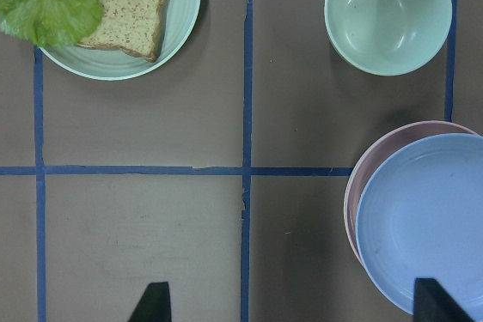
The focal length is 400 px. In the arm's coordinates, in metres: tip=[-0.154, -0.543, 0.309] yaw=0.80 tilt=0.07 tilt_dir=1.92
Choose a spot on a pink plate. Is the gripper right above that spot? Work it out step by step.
Pink plate: at (415, 131)
Where the gripper would land: (260, 183)
Gap right in the image: about 0.177 m
Gap up in the image: about 0.060 m
Image right, in the arm's axes = (cos(yaw), sin(yaw)) = (cos(0.80), sin(0.80)) = (0.697, 0.717)
Image up, in the arm's axes = (-sin(yaw), cos(yaw)) = (-0.717, 0.697)
Move = gap right * image right + gap up * image up = 0.177 * (0.697, 0.717) + 0.060 * (-0.717, 0.697) = (0.080, 0.169) m
Target = tip + move = (-0.154, -0.543) + (0.080, 0.169) = (-0.074, -0.374) m
Length of the move = sqrt(0.080^2 + 0.169^2) = 0.187 m
Lined up (within 0.02 m)? 0.187 >= 0.02, so no
